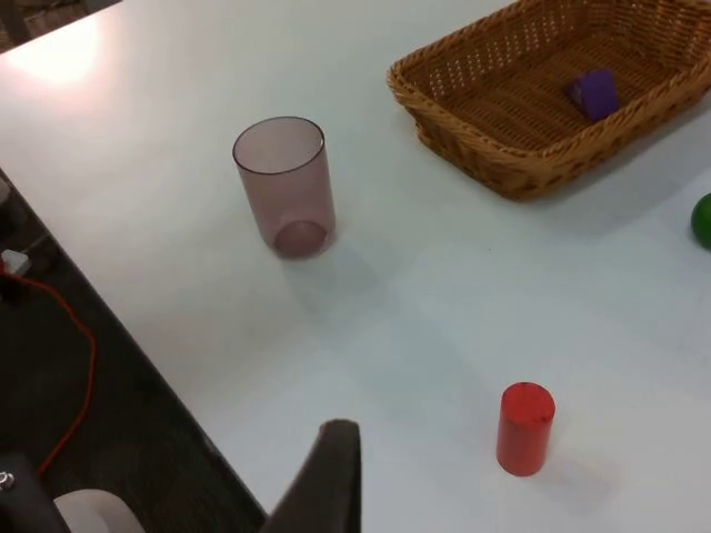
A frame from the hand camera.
How wide is the cup at <283, 183> where the fingers would close on it?
Answer: Just about 6.4 centimeters.
Give me the direct distance from the block at <594, 93> to the basket at <489, 156>.
Answer: 16.1 centimeters
The cup at <283, 183> — how long is it?
Answer: I'd say 11.2 centimeters.
Of the cup at <283, 183> and the block at <594, 93>, which lies nearer to the camera?
Answer: The cup, by the look of it.
What's the depth to the basket at <489, 156>?
Answer: It's 52.1 centimeters away.
